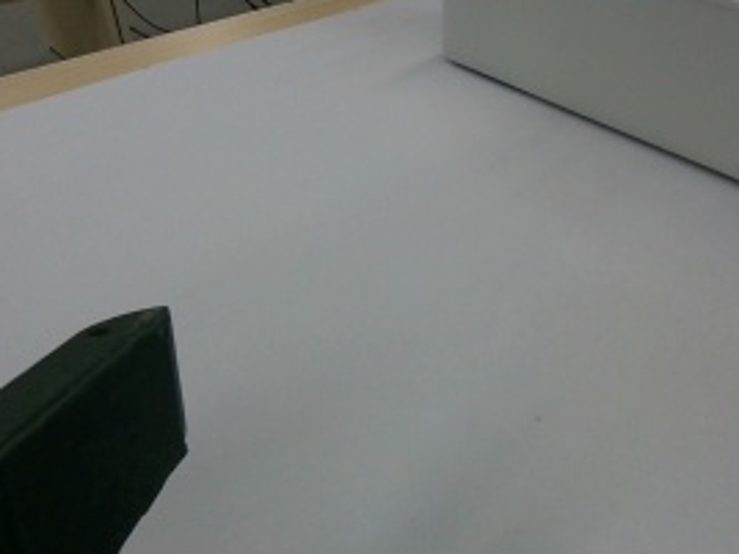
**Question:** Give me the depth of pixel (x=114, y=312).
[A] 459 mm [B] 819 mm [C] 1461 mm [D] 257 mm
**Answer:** D

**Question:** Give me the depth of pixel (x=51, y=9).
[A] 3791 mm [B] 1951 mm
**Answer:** B

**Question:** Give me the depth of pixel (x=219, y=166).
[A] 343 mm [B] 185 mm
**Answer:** A

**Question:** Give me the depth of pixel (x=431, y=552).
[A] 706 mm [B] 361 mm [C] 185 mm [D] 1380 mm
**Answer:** C

